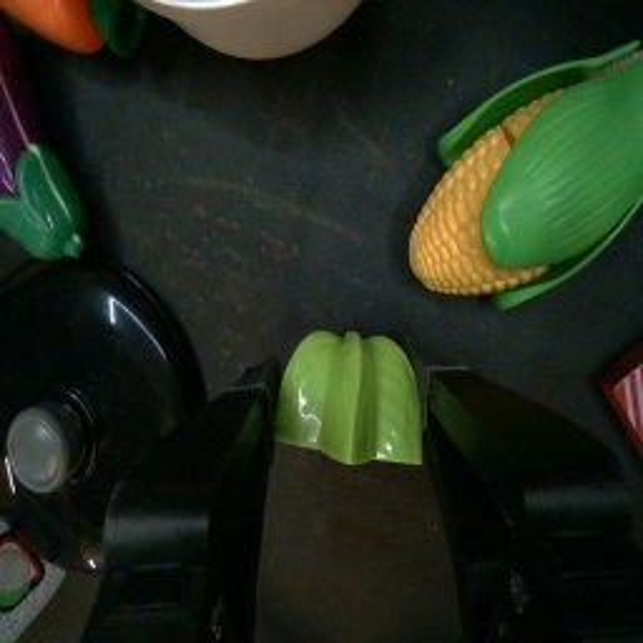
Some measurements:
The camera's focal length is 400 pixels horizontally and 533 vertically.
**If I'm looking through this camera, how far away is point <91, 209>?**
Roughly 7.2 inches.

